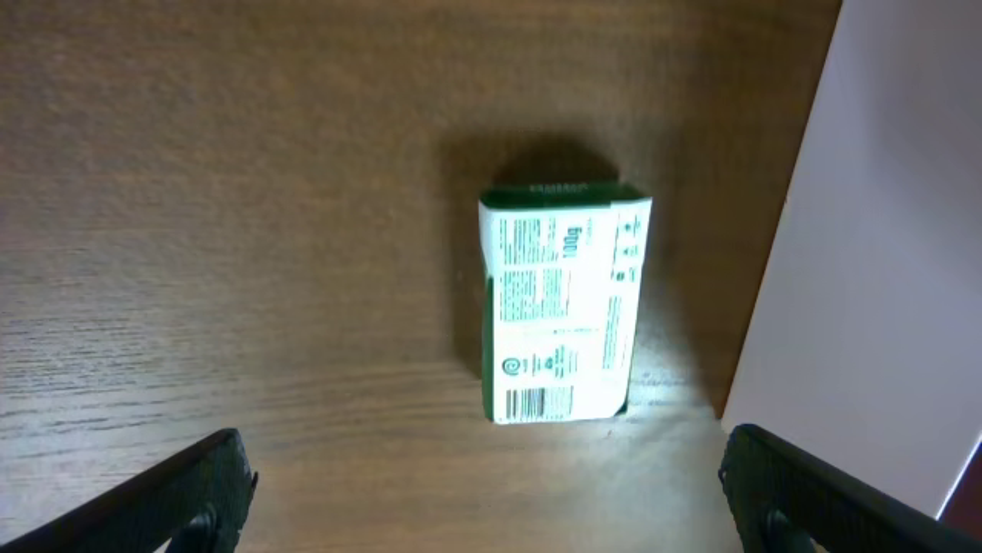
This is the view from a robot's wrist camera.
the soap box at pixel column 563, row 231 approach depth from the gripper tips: 3.2 in
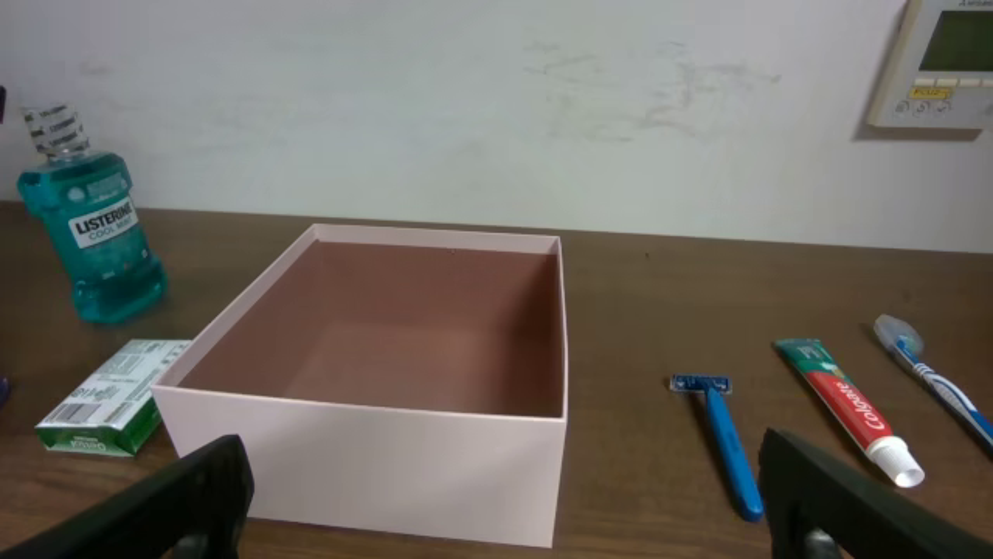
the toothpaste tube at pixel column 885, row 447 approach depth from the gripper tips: 6.3 in
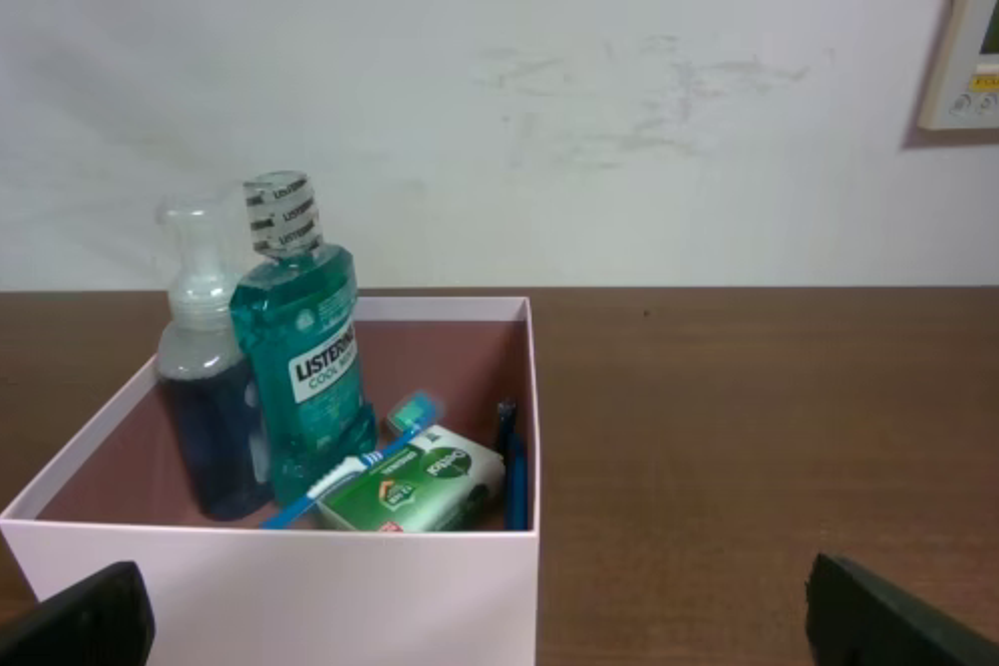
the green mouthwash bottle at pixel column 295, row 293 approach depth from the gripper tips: 8.4 in
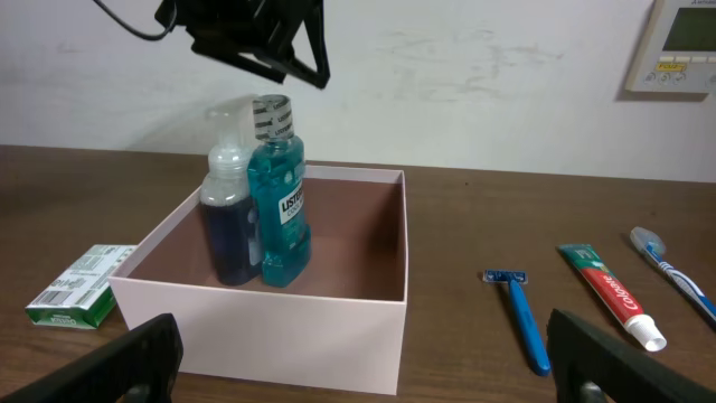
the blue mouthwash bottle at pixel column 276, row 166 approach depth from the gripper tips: 8.4 in
